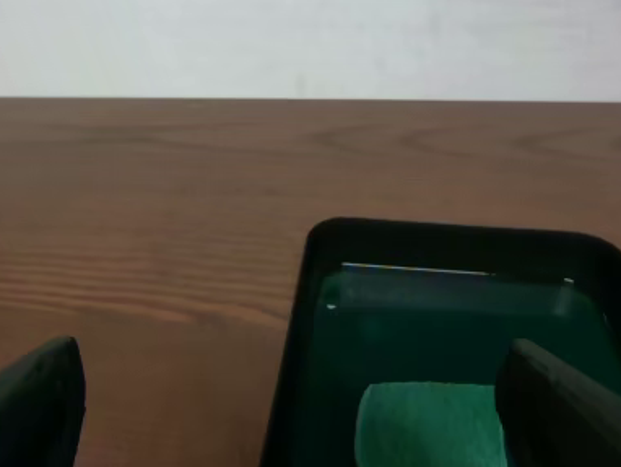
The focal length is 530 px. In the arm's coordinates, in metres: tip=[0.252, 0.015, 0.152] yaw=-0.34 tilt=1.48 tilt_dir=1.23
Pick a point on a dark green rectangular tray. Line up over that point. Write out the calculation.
Dark green rectangular tray: at (467, 295)
Going straight down, the gripper lands: below the image
Offset right in the image ≈ 0.106 m
Offset up in the image ≈ 0.182 m
Image right, in the arm's axes = (cos(yaw), sin(yaw)) = (cos(-0.34), sin(-0.34)) = (0.943, -0.333)
Image up, in the arm's axes = (-sin(yaw), cos(yaw)) = (0.333, 0.943)
Move = offset right × image right + offset up × image up = 0.106 × (0.943, -0.333) + 0.182 × (0.333, 0.943) = (0.161, 0.136) m
Target = tip + move = (0.252, 0.015) + (0.161, 0.136) = (0.413, 0.151) m
Length of the move = √(0.161² + 0.136²) = 0.211 m
Lined up already (within 0.02 m)? 0.211 ≥ 0.02, so no
